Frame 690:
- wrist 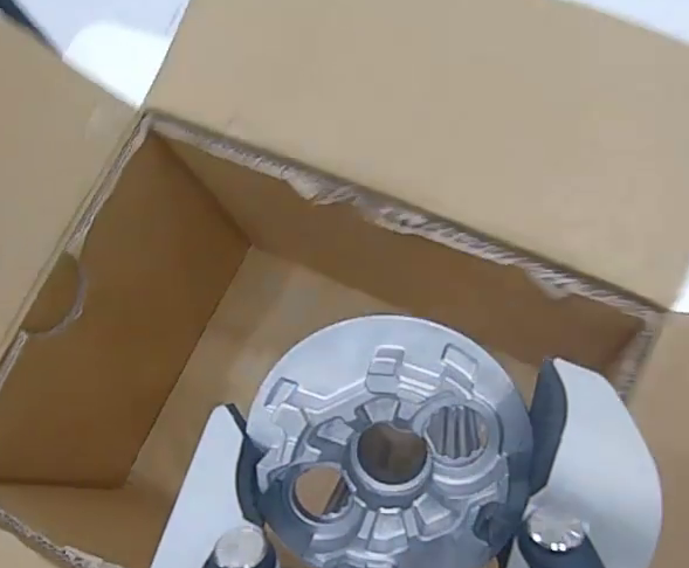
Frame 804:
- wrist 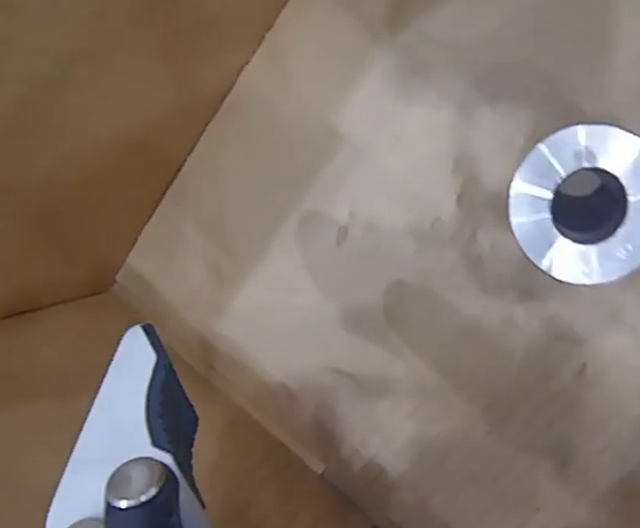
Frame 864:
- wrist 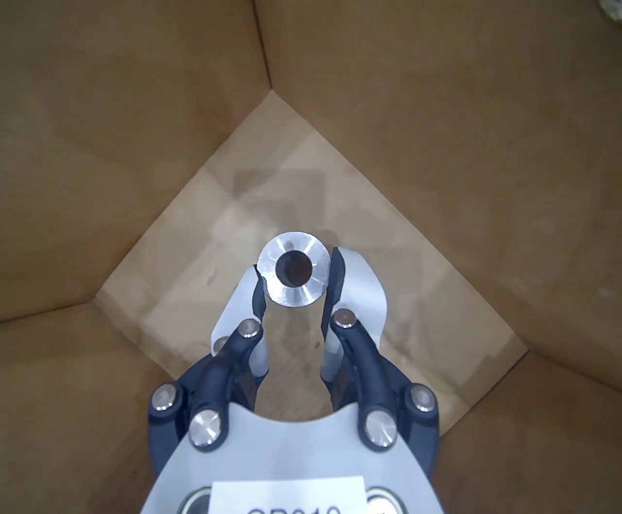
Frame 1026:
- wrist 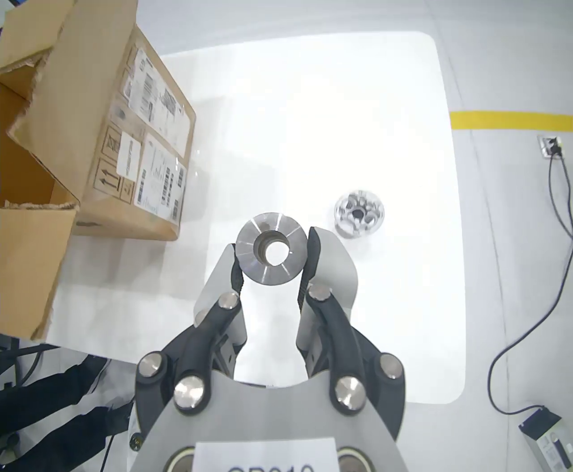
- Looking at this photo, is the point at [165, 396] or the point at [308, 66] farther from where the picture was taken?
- I'd go with the point at [308, 66].
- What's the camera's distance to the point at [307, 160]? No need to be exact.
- 34 centimeters, roughly.
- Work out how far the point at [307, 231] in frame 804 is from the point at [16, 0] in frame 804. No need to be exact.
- Approximately 11 centimeters.
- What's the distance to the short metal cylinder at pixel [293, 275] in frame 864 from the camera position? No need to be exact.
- 11 centimeters, roughly.
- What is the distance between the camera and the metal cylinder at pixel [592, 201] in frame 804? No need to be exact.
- Looks like 15 centimeters.
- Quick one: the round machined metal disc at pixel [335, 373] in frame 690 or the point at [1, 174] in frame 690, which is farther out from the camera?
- Farther: the point at [1, 174] in frame 690
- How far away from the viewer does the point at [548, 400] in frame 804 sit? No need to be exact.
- That's 18 centimeters.
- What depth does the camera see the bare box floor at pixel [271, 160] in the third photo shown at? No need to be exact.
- That's 17 centimeters.
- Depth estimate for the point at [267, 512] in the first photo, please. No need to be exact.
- Around 11 centimeters.
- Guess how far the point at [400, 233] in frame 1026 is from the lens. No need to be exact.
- 30 centimeters, roughly.
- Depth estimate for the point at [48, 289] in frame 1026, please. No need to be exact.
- Looks like 18 centimeters.
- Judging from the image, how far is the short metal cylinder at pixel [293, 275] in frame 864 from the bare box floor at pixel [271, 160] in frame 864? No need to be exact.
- I'd say 10 centimeters.
